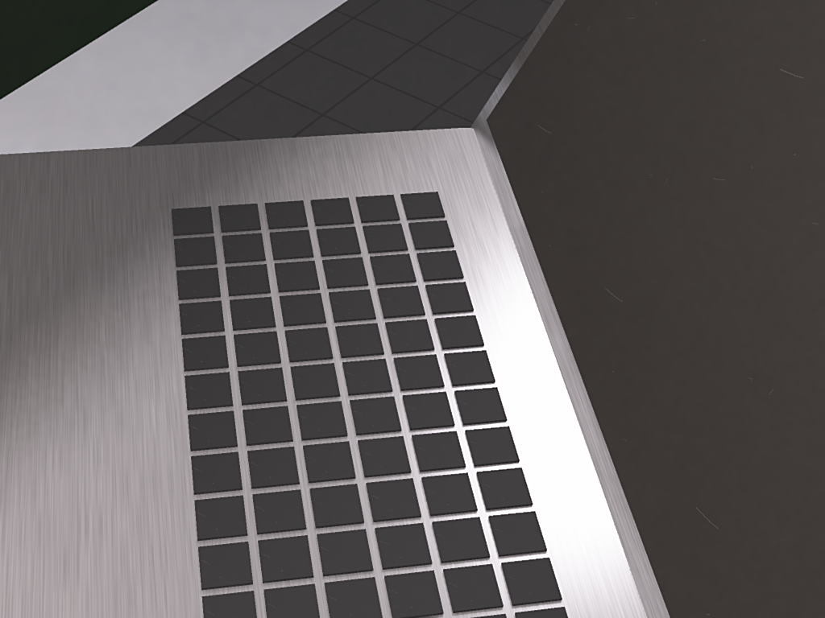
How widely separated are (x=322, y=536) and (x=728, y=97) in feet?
0.647

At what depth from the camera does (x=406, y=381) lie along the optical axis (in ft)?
1.603

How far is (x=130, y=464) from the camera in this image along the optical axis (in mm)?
454

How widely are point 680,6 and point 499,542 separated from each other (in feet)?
0.667

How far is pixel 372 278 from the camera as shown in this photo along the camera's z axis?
1.737 ft

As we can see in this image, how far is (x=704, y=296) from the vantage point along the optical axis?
43.5 centimetres

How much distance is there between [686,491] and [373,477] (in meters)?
0.105

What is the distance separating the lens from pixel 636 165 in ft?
1.597

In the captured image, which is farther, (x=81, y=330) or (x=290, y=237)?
(x=290, y=237)

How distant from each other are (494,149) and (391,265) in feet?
0.277

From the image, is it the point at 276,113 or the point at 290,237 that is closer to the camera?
the point at 290,237

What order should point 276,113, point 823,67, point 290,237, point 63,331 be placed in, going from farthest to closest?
point 276,113 → point 290,237 → point 63,331 → point 823,67

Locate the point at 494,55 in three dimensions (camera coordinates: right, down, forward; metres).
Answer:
(0.041, -0.127, 0.674)

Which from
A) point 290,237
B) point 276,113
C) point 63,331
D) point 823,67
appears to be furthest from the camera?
point 276,113

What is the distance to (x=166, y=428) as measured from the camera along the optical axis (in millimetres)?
467

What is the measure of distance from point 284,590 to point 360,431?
0.070 meters

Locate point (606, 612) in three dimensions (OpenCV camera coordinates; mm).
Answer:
(61, 95, 422)

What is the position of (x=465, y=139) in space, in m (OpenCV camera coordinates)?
(0.023, -0.075, 0.600)

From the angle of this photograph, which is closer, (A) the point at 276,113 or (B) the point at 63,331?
(B) the point at 63,331

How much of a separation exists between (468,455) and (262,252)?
0.128m

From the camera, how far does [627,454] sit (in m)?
0.450

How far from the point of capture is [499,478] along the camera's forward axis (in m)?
0.458

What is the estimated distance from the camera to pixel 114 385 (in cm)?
48.0
